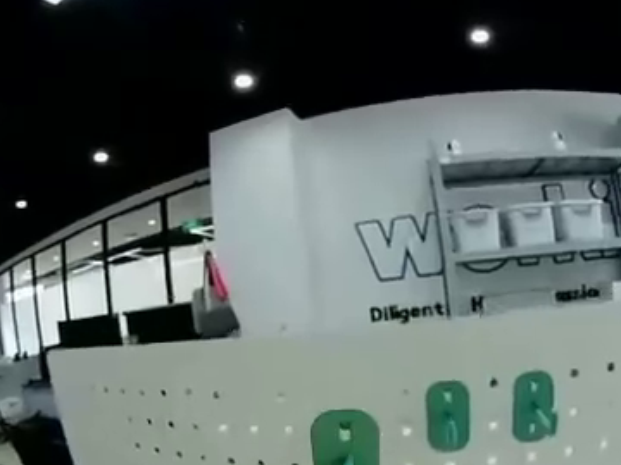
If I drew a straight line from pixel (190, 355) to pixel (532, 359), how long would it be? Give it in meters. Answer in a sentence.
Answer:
The distance is about 0.22 meters.
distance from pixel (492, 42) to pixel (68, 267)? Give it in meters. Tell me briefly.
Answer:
Just about 5.52 meters.
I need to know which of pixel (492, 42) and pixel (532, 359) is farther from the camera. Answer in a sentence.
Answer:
Pixel (492, 42) is farther.
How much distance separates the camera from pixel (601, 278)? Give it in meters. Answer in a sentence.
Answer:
The depth is 2.02 meters.
